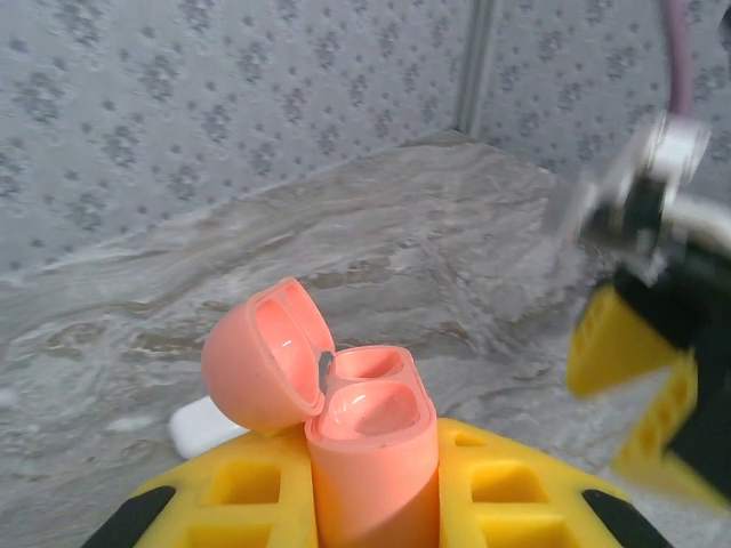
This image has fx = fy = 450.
distance camera the orange-red case at (371, 458)
[millimeters] -> 60
What's the distance from my viewpoint to pixel (185, 285) in millimeters? -> 473
In this picture, how far from the camera is pixel (246, 244) in millimeters? -> 534
Depth reading at pixel (410, 19) in millimeters? -> 690
If I drew a straight line from pixel (410, 19) to the orange-red case at (371, 458), how long would it be in millimeters? -> 760
So how far away from us is pixel (168, 163) in this picture in millimeters? -> 549
Find which of pixel (407, 289) and pixel (250, 367) lies farther from the camera. -> pixel (407, 289)
depth of pixel (377, 526)
[millimeters] -> 62
